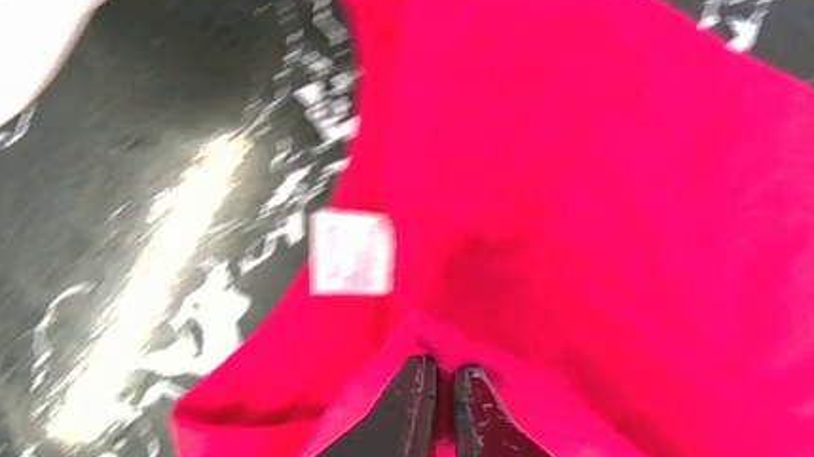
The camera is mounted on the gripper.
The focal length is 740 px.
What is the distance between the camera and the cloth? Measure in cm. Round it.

25cm

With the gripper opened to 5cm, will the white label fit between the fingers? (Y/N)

Y

